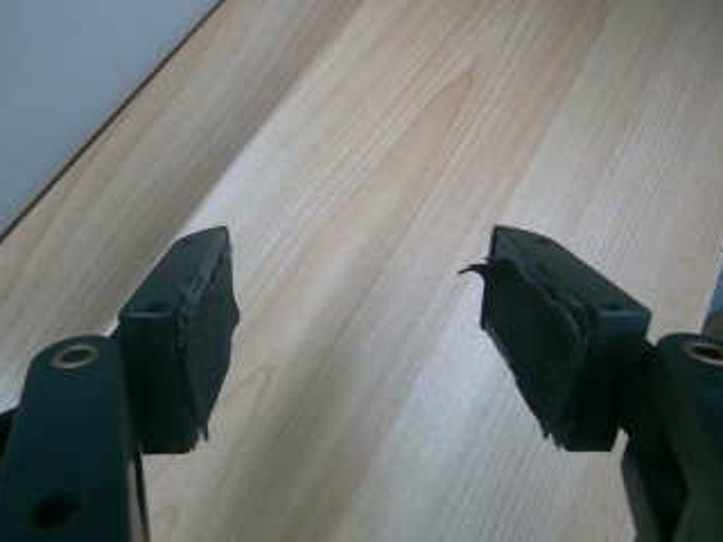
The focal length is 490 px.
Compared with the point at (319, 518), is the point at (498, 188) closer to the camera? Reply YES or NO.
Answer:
NO
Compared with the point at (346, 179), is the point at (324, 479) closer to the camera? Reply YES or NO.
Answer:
YES
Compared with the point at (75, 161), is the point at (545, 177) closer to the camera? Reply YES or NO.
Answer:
NO
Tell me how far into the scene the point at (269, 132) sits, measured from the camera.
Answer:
17.9 cm
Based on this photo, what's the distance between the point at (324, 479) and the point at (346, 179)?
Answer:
10.2 cm
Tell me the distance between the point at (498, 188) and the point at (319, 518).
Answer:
13.1 cm
